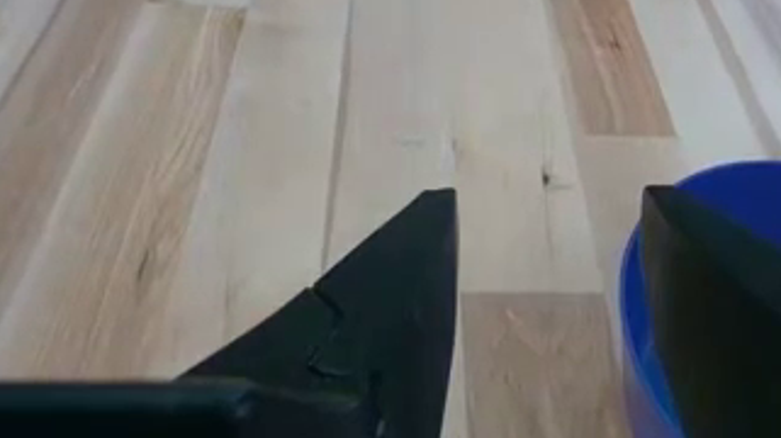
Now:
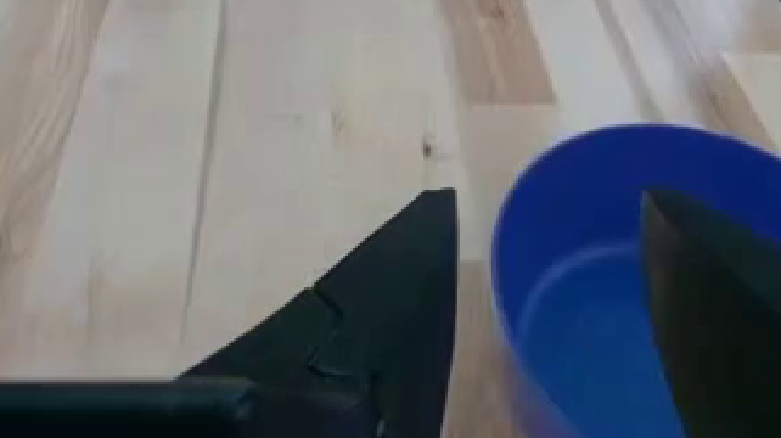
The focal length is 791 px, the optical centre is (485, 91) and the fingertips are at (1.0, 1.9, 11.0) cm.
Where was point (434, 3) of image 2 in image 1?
[550, 32]
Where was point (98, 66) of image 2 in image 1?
[234, 88]
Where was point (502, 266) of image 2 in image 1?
[628, 301]
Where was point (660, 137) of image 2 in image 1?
out of view
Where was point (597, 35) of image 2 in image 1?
[715, 67]
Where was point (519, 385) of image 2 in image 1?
[640, 420]
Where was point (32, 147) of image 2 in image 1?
[176, 162]
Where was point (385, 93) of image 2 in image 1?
[504, 121]
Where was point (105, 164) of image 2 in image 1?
[241, 181]
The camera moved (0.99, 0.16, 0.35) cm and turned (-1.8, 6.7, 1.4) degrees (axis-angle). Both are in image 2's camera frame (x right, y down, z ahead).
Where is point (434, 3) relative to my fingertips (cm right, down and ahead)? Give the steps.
Same point in image 1: (550, 32)
Lens distortion: small
Without the rotation = (550, 32) rotated by (1.8, -6.7, -1.4) degrees = (456, 7)
Shift in x = 456 - 434 = 22 px
Pixels from centre = 456 - 485 = -29 px
Depth = (focal length * move right - pixels from centre * move ahead) / shift = (791 * 0.99 - (-29) * 0.35) / 22 = (783.09 - (-10.15)) / 22 = 793.24 / 22 = 36.1 cm
Right of the camera = (x - centre x) * depth / focal length = (434 - 485) * 36.1 / 791 = -2.3 cm
Down from the camera = (y - centre y) * depth / focal length = (3 - 91) * 36.1 / 791 = -4.0 cm
From the fingertips = (right, down, depth) - fingertips = (-2.3, -4.0, 36.1) - (1.0, 1.9, 11.0) = (-3.3, -5.9, 25.1) cm
Between the fingers? no
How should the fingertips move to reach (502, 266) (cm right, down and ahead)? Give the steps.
Same point in image 1: (628, 301)
Lens distortion: small
Without the rotation = (628, 301) rotated by (1.8, -6.7, -1.4) degrees = (538, 269)
Shift in x = 538 - 502 = 36 px
Pixels from centre = 538 - 485 = 53 px
Depth = (focal length * move right - pixels from centre * move ahead) / shift = (791 * 0.99 - 53 * 0.35) / 36 = (783.09 - 18.55) / 36 = 764.54 / 36 = 21.2 cm
Right of the camera = (x - centre x) * depth / focal length = (502 - 485) * 21.2 / 791 = 0.5 cm
Down from the camera = (y - centre y) * depth / focal length = (266 - 91) * 21.2 / 791 = 4.7 cm
From the fingertips = (right, down, depth) - fingertips = (0.5, 4.7, 21.2) - (1.0, 1.9, 11.0) = (-0.5, 2.8, 10.2) cm
Between the fingers? no
